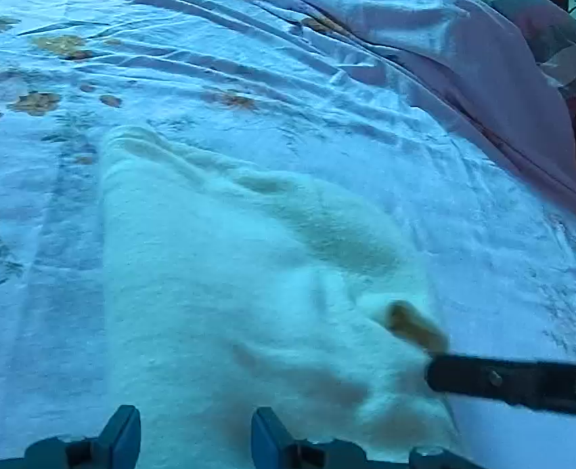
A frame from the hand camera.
what is distance of the surface at <298, 111> to the camera
Answer:
0.550 metres.
what is distance of the surface at <505, 287> to the camera
Answer:
0.451 metres.
what is distance of the surface at <417, 207> to the camera
Answer:
0.484 metres.
what is distance of the surface at <472, 214> to the camera
Answer:
0.539 metres.
